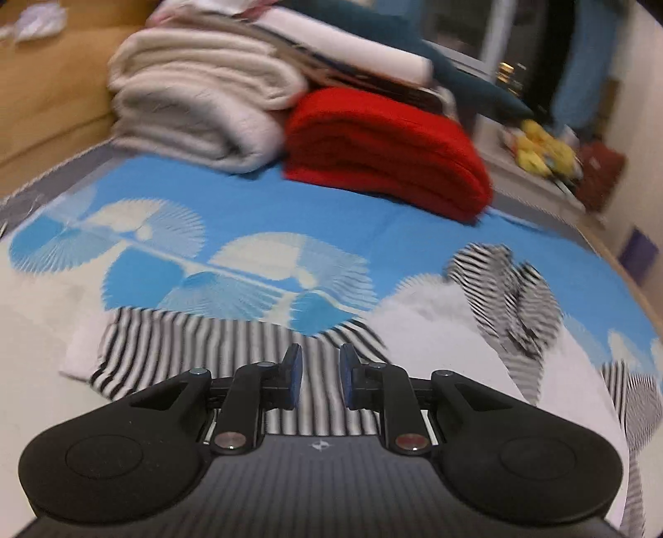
(1) If I'm looking through this camera, how far away is pixel (x=451, y=399), in centimeters? Return JSON.
Solution: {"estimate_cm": 7.6}
(2) Pixel (x=342, y=516) and pixel (x=213, y=28): which one is nearer to the camera? Return JSON.
Solution: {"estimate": "pixel (x=342, y=516)"}
(3) please estimate depth for pixel (x=265, y=148)
In centimeters, please. Return JSON.
Solution: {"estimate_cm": 70.4}
(4) Tell me the distance from the viewpoint to pixel (x=322, y=58). In centimeters, please. Return JSON.
Solution: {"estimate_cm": 66.0}
